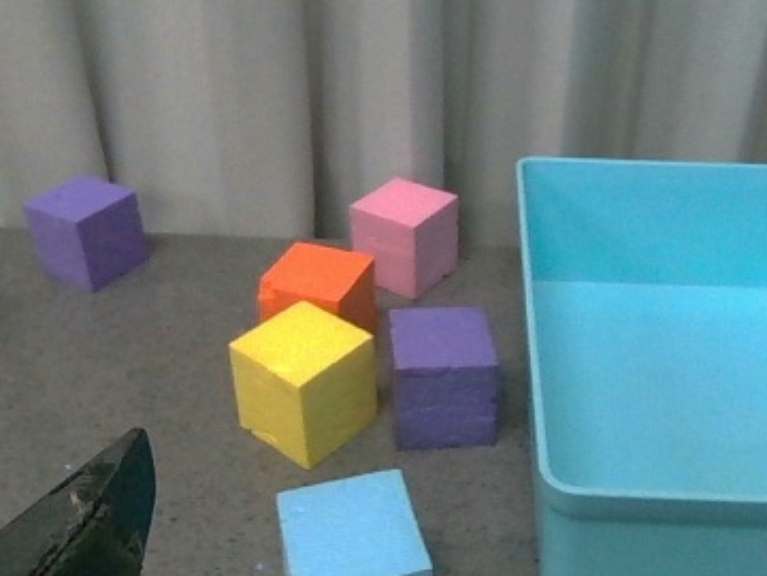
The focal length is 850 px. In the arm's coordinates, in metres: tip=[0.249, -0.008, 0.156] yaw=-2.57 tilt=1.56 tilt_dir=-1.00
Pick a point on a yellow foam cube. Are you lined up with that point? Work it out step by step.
Yellow foam cube: at (303, 370)
Where the gripper would land if lowered straight down: below the image
Gap right in the image ≈ -0.060 m
Gap up in the image ≈ 0.284 m
Image right, in the arm's axes = (cos(yaw), sin(yaw)) = (cos(-2.57), sin(-2.57)) = (-0.841, -0.541)
Image up, in the arm's axes = (-sin(yaw), cos(yaw)) = (0.541, -0.841)
Move = gap right × image right + gap up × image up = -0.060 × (-0.841, -0.541) + 0.284 × (0.541, -0.841) = (0.204, -0.206) m
Goal = tip + move = (0.249, -0.008) + (0.204, -0.206) = (0.453, -0.214) m
Distance to move = √(0.204² + (-0.206)²) = 0.290 m
Lined up (within 0.02 m)? 0.290 ≥ 0.02, so no
